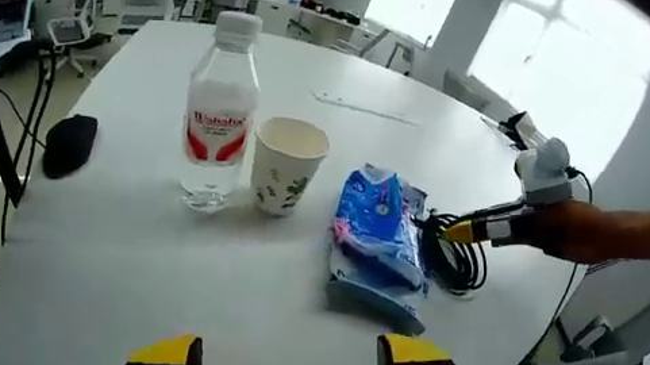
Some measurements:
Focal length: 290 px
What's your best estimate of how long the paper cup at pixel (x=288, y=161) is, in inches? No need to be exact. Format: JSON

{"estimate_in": 4}

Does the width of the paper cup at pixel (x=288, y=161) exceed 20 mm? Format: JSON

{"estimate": true}

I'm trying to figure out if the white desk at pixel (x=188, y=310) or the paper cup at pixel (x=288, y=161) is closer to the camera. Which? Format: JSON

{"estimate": "white desk"}

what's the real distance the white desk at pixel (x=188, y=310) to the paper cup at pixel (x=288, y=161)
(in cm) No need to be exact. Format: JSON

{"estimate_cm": 14}

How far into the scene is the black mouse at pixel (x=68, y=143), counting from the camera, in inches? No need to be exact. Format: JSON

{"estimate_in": 9}

